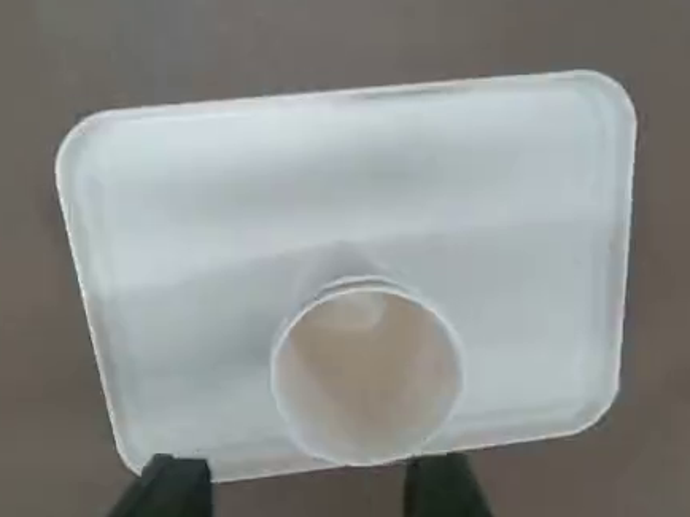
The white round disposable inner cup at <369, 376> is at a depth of thirty-three centimetres.
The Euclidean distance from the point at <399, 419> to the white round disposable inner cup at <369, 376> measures five centimetres.
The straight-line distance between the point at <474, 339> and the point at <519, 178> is ten centimetres.
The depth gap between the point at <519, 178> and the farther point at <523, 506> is six centimetres.
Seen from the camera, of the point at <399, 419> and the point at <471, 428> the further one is the point at <471, 428>.
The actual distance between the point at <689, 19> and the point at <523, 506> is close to thirty-one centimetres.
